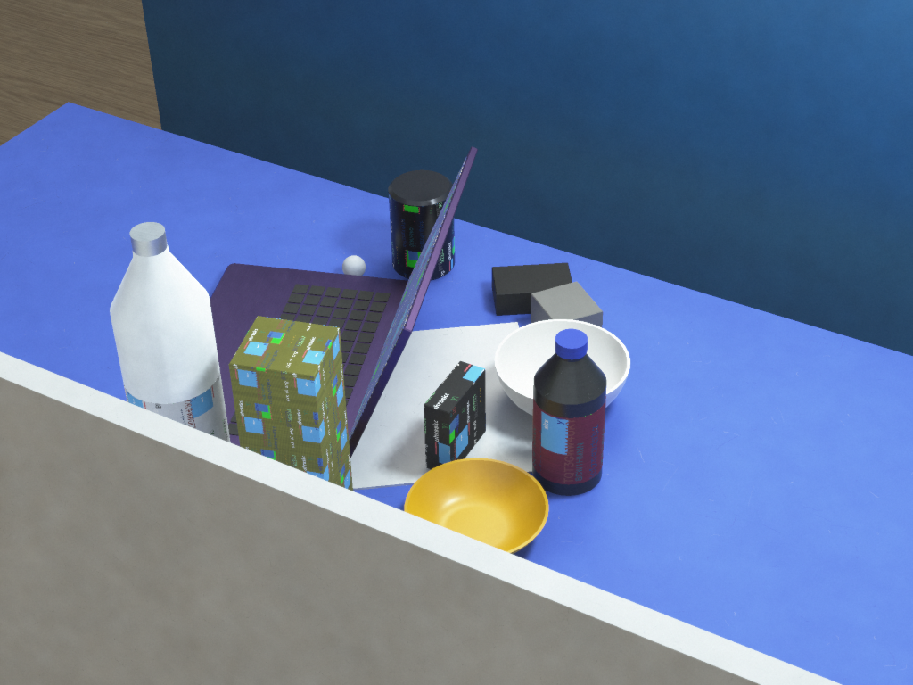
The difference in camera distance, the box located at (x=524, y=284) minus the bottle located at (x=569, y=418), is 1ft.
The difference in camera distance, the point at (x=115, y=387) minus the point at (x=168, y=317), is 1ft.
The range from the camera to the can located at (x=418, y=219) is 6ft.
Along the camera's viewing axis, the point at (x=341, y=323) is 6ft out.
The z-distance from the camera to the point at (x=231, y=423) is 5ft.
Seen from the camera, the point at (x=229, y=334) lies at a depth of 6ft.
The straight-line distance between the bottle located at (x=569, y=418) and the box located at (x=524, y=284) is 1ft.
